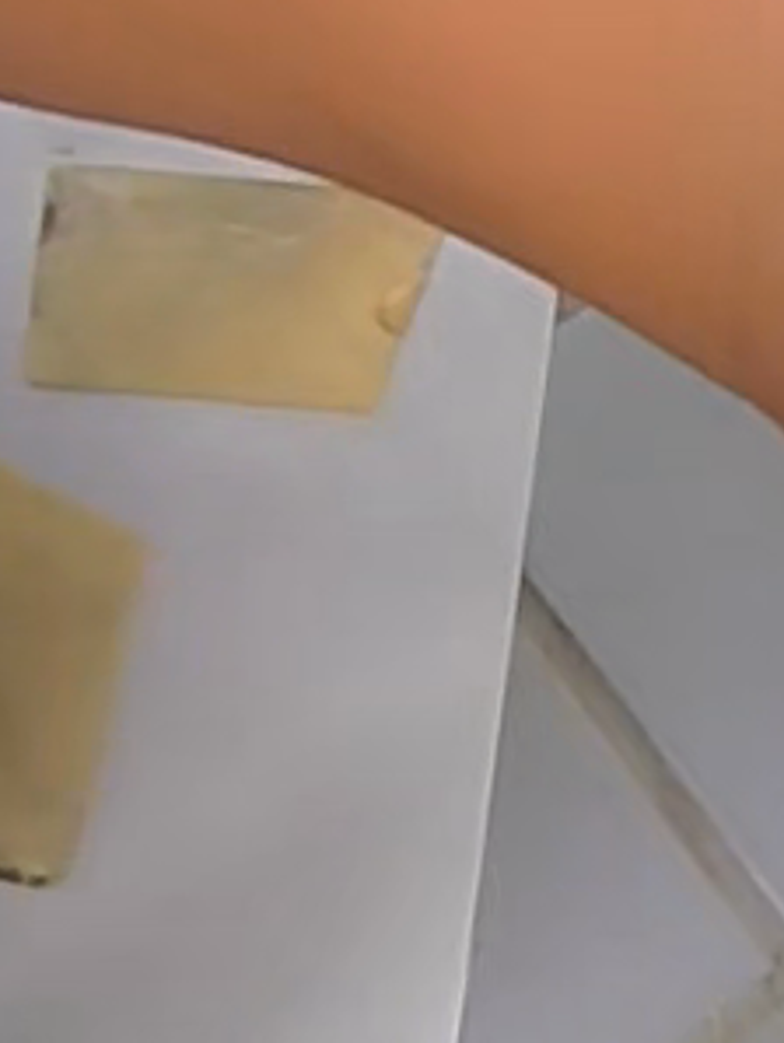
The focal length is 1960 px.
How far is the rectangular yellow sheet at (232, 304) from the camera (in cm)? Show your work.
Endpoints: (34, 270), (418, 304)
Actual span ≈ 12.2 cm
Span in the image = √((418 - 34)² + (304 - 270)²) = 386 px
Distance from the camera = focal length × actual span / span in the image = 1960 × 12.2 / 386 = 61.9 cm
